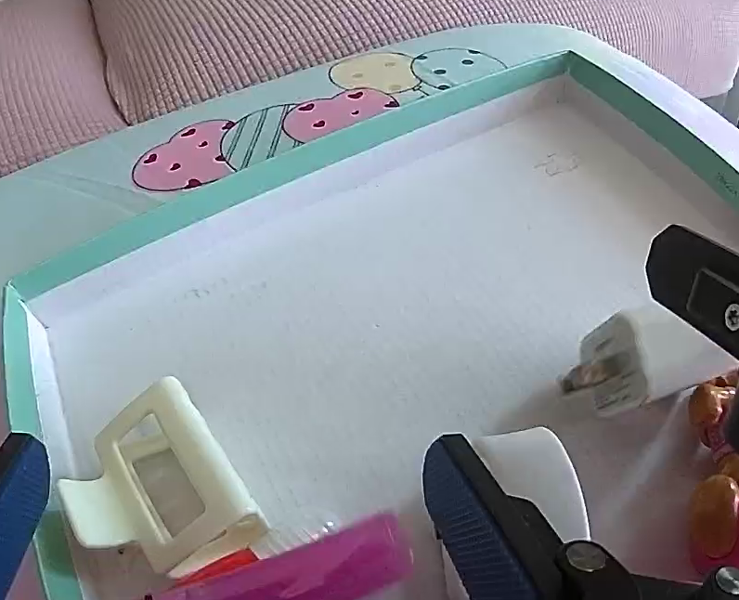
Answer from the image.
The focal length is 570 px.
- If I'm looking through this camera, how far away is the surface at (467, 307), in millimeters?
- around 207 mm
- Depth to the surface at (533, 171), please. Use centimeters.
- around 25.1 cm
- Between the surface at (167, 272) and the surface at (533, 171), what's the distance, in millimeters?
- around 168 mm
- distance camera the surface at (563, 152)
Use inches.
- around 10.2 in
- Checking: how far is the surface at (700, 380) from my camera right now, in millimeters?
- around 147 mm
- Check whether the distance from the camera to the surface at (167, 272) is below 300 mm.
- yes
